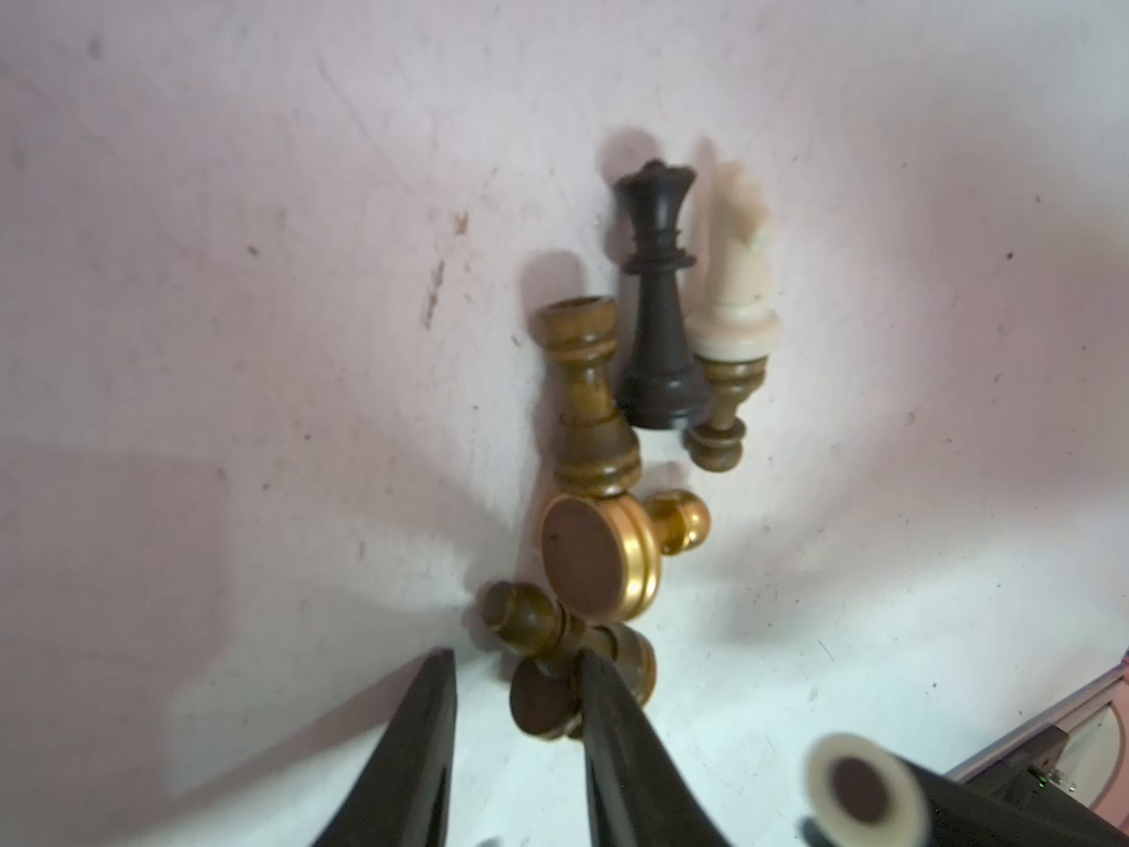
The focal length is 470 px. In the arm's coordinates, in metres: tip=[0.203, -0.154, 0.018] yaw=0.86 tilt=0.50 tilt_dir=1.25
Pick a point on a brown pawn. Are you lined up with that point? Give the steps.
Brown pawn: at (538, 704)
Spot straight below the gripper: (496, 653)
Offset right in the picture ≈ 0.005 m
Offset up in the picture ≈ -0.007 m
Picture right, in the arm's axes = (cos(yaw), sin(yaw)) = (cos(0.86), sin(0.86)) = (0.652, 0.758)
Picture up, in the arm's axes = (-sin(yaw), cos(yaw)) = (-0.758, 0.652)
Move = offset right × picture right + offset up × picture up = 0.005 × (0.652, 0.758) + (-0.007) × (-0.758, 0.652) = (0.009, -0.001) m
Goal = tip + move = (0.203, -0.154) + (0.009, -0.001) = (0.212, -0.155) m
Length of the move = √(0.009² + (-0.001)²) = 0.009 m
Lined up (within 0.02 m)? 0.009 < 0.02, so yes
